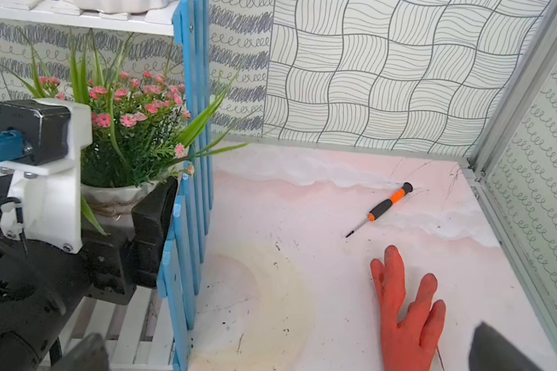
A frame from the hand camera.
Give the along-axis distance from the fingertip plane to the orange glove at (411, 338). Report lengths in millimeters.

188 millimeters

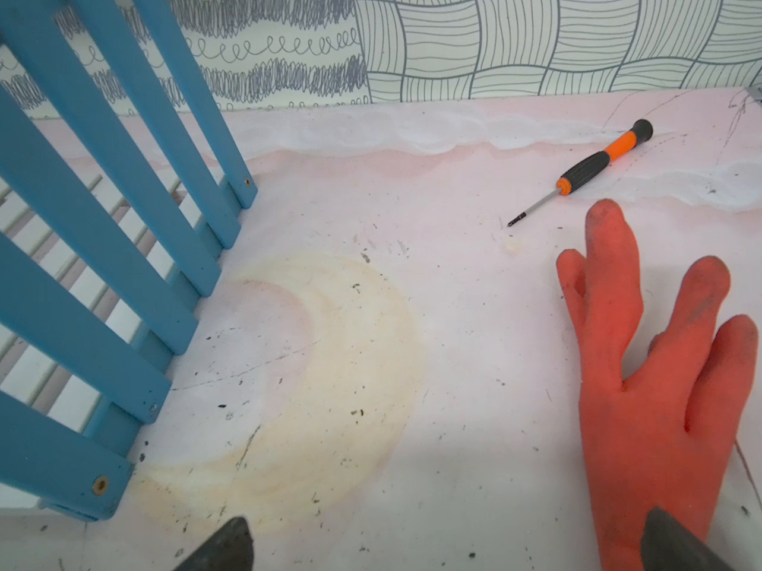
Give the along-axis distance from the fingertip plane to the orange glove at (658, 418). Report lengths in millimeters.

54 millimeters

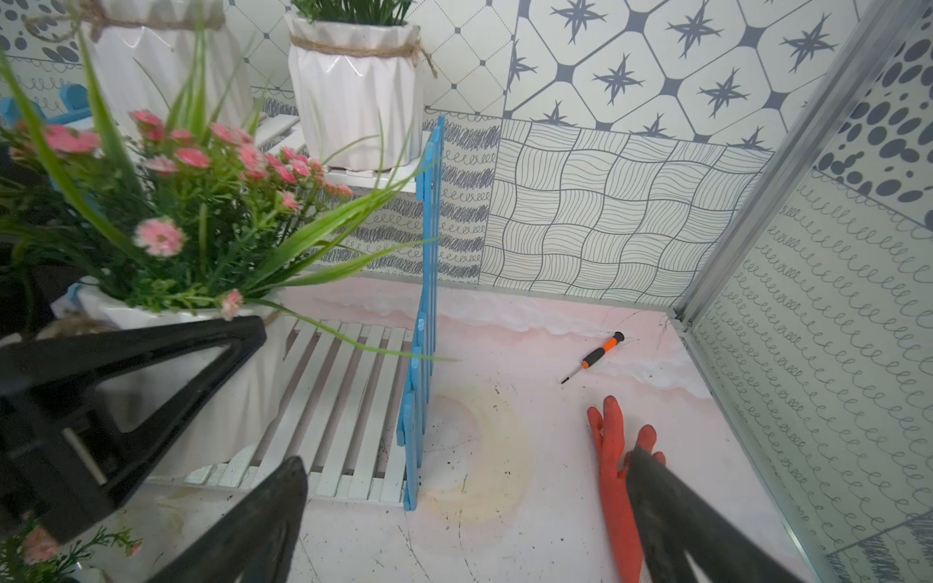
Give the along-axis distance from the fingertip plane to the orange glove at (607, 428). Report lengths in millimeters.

201 millimeters

